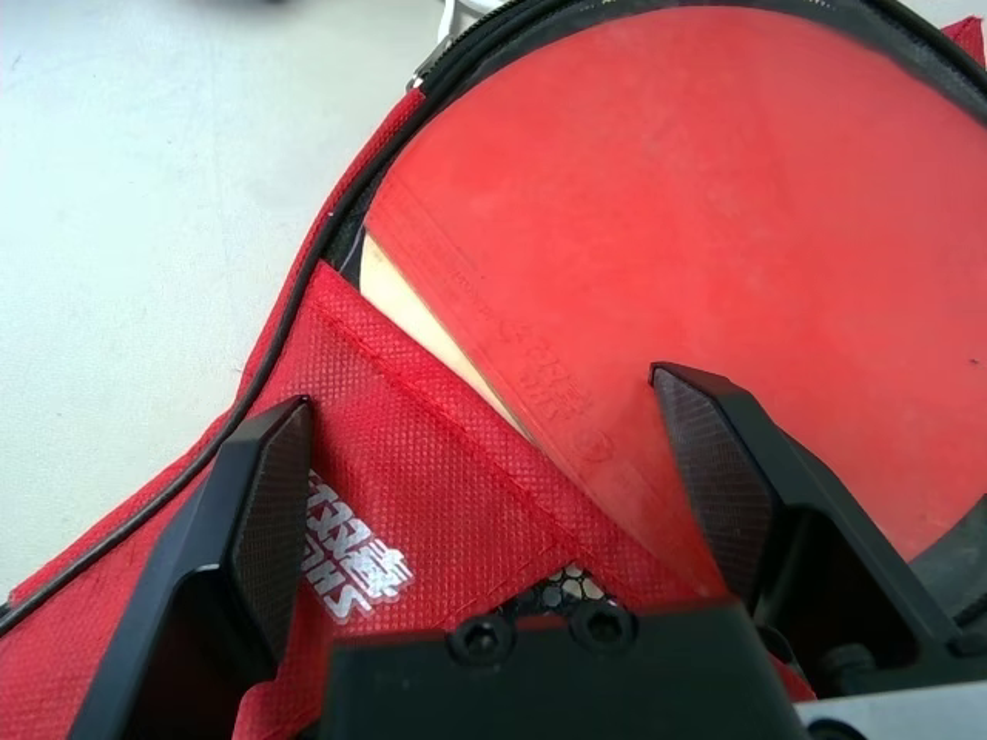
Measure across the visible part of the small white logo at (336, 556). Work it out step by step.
True span ≈ 1.4 cm
Edges: (311, 585), (366, 524)
Span in the image = √((366 − 311)² + (585 − 524)²) = 82 px
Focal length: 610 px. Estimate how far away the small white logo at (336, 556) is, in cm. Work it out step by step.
Depth = focal length × true span / span in the image = 610 × 1.4 / 82 = 10.4 cm
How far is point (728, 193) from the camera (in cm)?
13.2
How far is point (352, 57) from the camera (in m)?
0.172
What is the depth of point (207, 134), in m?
0.166
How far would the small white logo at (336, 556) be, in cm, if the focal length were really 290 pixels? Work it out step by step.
Depth = focal length × true span / span in the image = 290 × 1.4 / 82 = 5.0 cm
